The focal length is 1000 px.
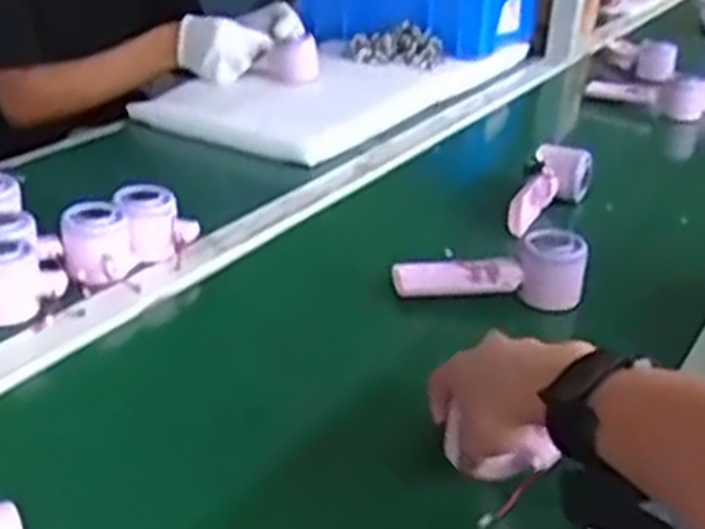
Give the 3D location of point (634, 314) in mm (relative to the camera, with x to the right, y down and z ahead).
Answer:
(320, 57, 1141)

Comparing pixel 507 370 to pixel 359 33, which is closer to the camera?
pixel 507 370

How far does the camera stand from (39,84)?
149.9 centimetres

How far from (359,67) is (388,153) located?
0.804 feet

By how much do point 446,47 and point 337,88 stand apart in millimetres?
242

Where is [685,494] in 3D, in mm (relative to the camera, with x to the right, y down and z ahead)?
(127, 88, 384)

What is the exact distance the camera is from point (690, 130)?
1.505 metres

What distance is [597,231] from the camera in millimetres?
1117

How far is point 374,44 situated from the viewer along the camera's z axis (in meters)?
1.575

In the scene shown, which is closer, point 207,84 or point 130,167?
point 130,167

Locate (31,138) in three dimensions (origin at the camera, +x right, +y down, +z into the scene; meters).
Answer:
(-0.496, -0.195, 1.542)

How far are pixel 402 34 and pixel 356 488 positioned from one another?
0.925 metres

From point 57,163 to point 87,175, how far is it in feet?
0.134

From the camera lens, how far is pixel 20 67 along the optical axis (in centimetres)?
149.5

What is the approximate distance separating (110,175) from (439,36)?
60.5 cm

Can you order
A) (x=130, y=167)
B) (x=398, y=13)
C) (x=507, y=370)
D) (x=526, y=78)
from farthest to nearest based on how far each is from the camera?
(x=526, y=78), (x=398, y=13), (x=130, y=167), (x=507, y=370)

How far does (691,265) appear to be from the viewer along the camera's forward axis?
1.117 metres

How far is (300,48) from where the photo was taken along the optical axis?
139.8 centimetres

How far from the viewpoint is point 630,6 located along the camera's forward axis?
2.179 m

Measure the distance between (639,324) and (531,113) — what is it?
2.406ft

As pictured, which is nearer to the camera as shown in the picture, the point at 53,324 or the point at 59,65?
the point at 53,324

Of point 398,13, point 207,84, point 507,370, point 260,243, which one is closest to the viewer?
point 507,370

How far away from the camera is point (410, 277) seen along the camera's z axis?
2.892ft
